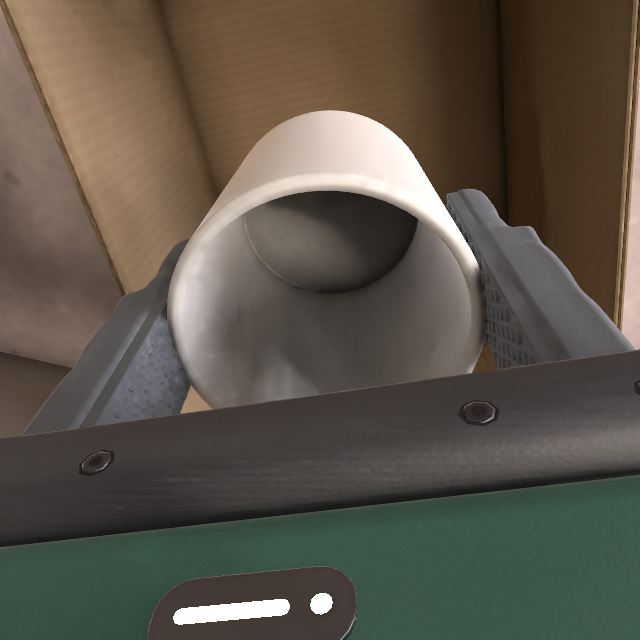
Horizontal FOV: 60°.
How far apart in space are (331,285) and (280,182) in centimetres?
11.2

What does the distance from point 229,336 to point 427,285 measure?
6.8 cm

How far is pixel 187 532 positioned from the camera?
61 millimetres

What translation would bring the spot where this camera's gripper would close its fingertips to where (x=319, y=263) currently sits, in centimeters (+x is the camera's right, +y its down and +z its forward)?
(-0.3, 0.1, 4.1)

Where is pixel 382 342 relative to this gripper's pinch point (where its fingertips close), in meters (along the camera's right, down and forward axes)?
(0.018, 0.031, 0.006)

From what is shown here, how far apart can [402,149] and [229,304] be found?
0.074 meters

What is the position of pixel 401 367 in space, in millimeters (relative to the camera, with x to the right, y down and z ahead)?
(25, 15, 172)

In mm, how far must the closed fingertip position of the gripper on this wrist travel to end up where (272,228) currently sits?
42

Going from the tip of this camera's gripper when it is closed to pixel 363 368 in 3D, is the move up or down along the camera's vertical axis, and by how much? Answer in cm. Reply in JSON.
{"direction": "down", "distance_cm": 4.0}

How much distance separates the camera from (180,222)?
423mm

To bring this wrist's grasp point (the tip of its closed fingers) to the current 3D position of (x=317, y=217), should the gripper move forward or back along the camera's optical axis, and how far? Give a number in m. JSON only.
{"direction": "forward", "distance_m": 0.032}

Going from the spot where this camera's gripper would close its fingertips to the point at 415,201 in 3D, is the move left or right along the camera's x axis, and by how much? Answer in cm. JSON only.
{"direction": "right", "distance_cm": 1.8}

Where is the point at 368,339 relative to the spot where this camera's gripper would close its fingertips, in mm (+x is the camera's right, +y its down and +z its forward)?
(14, 30, 12)

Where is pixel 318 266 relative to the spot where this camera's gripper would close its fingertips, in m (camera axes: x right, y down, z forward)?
(-0.004, 0.002, 0.042)

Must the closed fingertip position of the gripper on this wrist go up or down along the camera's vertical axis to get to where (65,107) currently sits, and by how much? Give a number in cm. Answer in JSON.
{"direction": "up", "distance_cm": 8.6}

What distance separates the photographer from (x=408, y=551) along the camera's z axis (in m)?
0.052

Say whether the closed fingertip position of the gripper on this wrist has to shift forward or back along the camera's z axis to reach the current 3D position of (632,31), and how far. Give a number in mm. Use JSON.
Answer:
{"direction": "forward", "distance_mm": 64}

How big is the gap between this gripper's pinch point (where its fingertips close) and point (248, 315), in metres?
0.036

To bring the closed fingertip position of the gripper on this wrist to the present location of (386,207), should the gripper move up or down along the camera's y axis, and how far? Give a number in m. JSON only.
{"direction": "up", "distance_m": 0.020}

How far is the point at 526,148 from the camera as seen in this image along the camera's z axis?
1.443 feet
